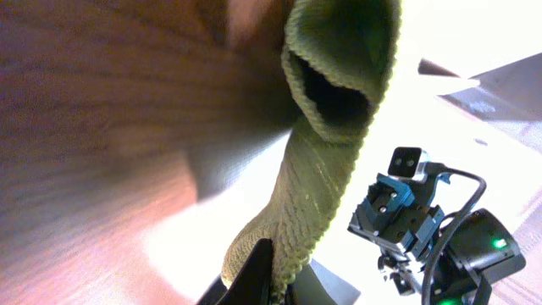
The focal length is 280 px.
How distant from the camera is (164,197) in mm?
94

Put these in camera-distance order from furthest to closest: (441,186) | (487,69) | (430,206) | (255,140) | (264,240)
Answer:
(487,69) > (441,186) > (430,206) > (255,140) > (264,240)

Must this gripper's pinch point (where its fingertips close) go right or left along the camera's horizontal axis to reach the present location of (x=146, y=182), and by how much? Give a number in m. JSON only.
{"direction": "left", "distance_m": 0.036}

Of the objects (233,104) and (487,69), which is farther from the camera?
(487,69)

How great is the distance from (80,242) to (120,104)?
0.04m

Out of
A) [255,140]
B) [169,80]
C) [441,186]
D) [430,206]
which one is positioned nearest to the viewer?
[169,80]

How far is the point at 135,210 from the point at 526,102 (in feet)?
6.70

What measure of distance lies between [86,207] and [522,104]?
208.4cm

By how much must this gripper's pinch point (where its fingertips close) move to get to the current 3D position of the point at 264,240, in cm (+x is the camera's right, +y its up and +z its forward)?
(-0.2, 0.6, -0.6)

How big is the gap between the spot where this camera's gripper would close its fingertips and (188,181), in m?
0.04

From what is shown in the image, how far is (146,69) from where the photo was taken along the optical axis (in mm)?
55

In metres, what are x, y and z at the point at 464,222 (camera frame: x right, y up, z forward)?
(0.219, -0.079, 0.313)

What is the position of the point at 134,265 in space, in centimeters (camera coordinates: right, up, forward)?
(-5.3, -4.3, 10.4)

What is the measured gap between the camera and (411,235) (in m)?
0.27

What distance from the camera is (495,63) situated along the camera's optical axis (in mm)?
891

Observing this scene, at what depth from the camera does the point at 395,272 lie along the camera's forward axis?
1.109ft

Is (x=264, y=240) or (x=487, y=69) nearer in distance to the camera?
(x=264, y=240)

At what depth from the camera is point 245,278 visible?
67 millimetres

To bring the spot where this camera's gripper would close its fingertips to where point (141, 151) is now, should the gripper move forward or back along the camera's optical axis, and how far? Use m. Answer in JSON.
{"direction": "back", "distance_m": 0.027}

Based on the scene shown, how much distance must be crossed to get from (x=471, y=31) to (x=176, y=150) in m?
0.92

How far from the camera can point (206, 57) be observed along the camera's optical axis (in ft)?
0.23

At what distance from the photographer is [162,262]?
132 millimetres

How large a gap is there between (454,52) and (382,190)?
858mm

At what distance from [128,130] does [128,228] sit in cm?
3.9

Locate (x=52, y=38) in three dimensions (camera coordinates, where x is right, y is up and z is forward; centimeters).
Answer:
(-2.9, 1.5, 3.6)

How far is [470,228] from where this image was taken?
306 mm

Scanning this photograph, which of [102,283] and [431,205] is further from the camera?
[431,205]
